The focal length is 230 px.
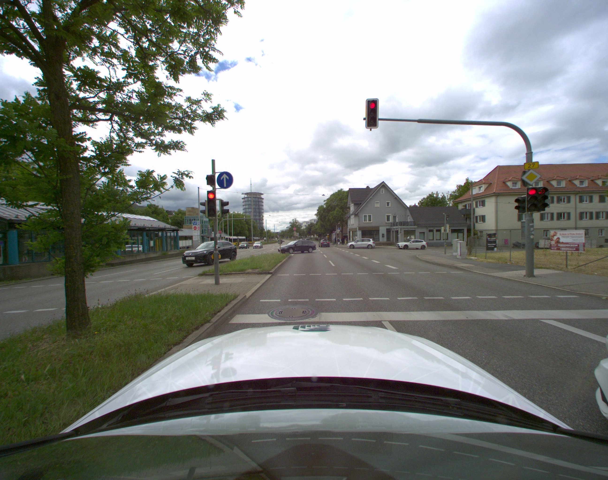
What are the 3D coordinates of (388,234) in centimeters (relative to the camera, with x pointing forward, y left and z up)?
(4419, -1556, 84)

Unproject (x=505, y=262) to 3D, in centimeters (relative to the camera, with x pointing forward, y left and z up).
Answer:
(1166, -1013, -122)

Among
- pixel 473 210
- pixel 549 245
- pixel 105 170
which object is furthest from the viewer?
pixel 473 210

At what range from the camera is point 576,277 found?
7.60 meters

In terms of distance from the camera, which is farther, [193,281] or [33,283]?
[33,283]

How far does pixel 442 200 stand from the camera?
49.2 meters

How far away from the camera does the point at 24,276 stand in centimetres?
1151

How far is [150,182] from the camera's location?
3503 millimetres

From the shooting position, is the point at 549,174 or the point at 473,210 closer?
the point at 473,210

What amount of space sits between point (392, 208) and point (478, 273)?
35.8 meters

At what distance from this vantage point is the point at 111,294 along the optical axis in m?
7.00

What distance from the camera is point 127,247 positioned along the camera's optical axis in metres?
3.63

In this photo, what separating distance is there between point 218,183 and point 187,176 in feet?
14.0

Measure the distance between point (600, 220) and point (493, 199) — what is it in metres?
18.7

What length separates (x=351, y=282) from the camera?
7985 mm

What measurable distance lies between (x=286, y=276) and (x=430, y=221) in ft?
126

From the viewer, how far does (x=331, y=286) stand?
23.9ft

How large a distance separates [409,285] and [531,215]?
4796 cm

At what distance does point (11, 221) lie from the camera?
11386 mm

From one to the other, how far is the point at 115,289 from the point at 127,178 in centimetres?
612

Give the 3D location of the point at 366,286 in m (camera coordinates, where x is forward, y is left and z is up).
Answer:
(7.21, -1.83, -1.50)

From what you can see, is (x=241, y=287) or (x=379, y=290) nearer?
(x=379, y=290)

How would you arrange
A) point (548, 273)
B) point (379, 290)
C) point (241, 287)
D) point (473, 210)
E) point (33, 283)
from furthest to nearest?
1. point (473, 210)
2. point (33, 283)
3. point (548, 273)
4. point (241, 287)
5. point (379, 290)
